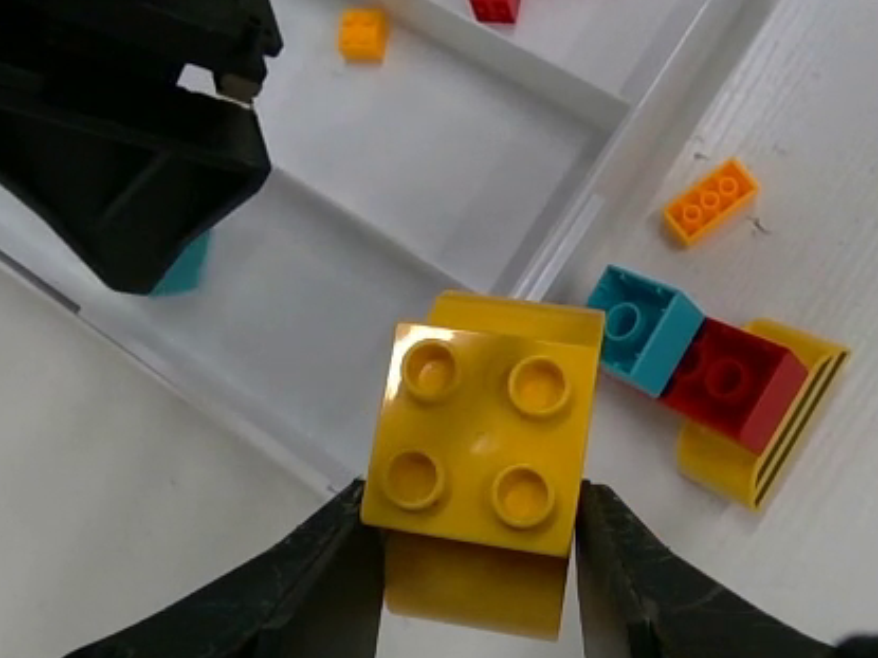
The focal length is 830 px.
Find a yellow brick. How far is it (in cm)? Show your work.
Location: (483, 430)
Edges: (464, 540), (496, 335)
Apparent size = √((496 - 464)² + (540 - 335)²) = 207 px
Physical size ≈ 3.1 cm
Depth = focal length · physical size / apparent size = 830 · 3.1 / 207 = 12.4 cm
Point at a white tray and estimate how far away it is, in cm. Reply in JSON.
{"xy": [449, 166], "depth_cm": 31.5}
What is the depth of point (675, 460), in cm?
29.7
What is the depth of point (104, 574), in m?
0.33
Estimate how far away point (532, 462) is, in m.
0.12
